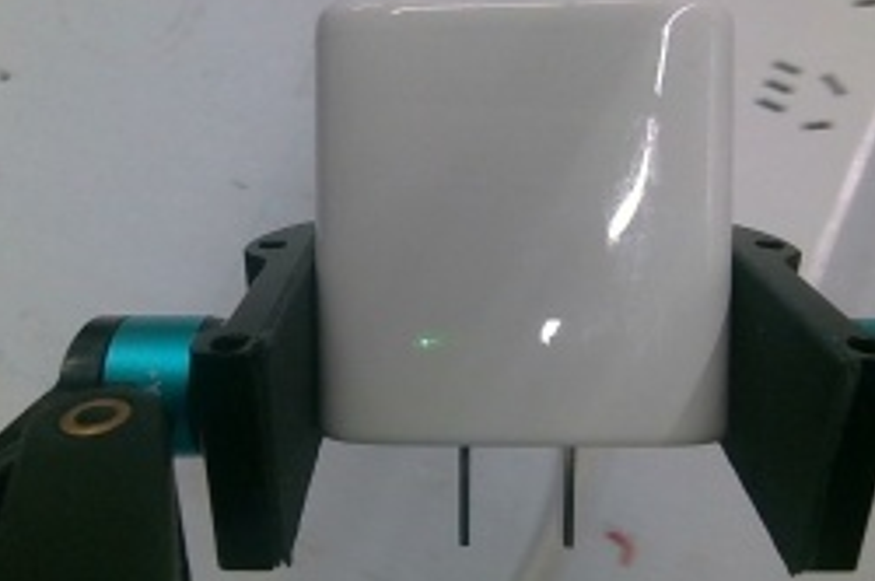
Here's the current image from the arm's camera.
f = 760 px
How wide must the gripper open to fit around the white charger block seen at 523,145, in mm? 49
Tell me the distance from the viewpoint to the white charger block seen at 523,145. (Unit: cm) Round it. 9
